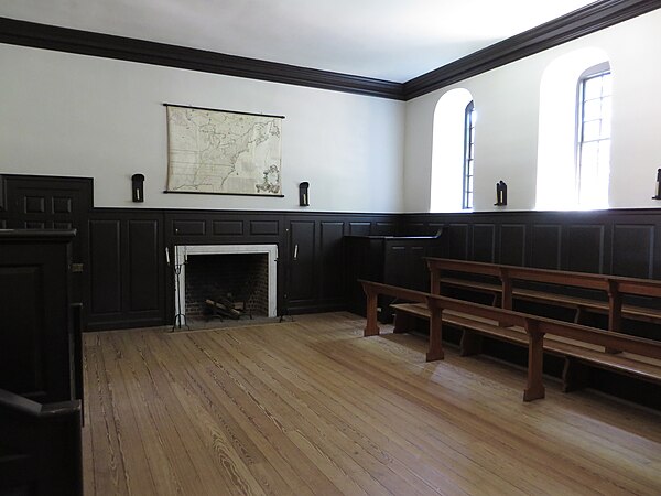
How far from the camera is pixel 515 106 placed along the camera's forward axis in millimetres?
5516

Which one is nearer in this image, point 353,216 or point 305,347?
point 305,347

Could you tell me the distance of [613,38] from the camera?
4496mm

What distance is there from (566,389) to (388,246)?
275 cm

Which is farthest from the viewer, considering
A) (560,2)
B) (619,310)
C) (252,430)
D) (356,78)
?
(356,78)

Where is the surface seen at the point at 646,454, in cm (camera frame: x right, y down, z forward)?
(173, 113, 276)

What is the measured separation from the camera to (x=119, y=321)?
18.5 ft

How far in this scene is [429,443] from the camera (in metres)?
2.88

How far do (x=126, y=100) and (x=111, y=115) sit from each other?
0.75 ft

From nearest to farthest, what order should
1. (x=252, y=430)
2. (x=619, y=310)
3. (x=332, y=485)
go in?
(x=332, y=485) < (x=252, y=430) < (x=619, y=310)

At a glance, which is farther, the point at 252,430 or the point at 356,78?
the point at 356,78

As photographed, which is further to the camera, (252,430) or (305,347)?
(305,347)

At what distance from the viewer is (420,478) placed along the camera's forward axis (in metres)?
2.49

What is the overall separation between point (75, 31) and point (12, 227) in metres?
2.12

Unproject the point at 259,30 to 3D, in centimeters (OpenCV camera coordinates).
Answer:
(-74, -225, 521)

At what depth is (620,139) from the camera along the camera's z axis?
444cm

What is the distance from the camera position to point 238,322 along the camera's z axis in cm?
607

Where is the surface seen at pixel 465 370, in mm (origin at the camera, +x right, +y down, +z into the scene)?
(1136, 1034, 4242)

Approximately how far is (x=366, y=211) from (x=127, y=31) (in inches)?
143

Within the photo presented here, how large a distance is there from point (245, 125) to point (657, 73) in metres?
4.25

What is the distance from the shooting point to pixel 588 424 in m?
3.16

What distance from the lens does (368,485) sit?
2.42 m

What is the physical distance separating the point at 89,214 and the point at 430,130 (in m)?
4.33
